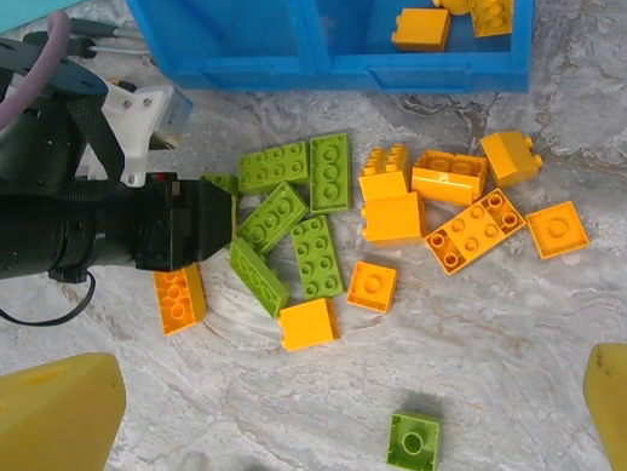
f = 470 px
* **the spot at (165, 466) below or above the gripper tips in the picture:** below
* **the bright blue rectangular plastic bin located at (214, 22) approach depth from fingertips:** 16.2 inches
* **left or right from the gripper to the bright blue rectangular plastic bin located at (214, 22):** left
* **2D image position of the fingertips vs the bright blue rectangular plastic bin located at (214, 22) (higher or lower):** lower
